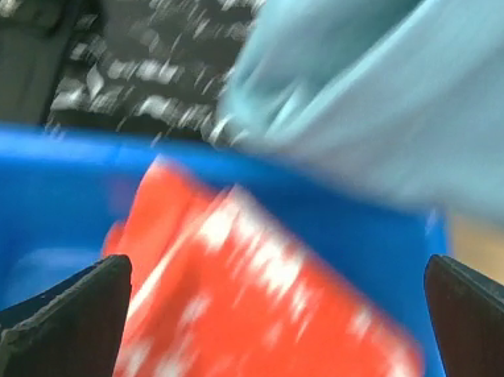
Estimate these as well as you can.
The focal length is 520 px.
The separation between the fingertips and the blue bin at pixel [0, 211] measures 224mm.
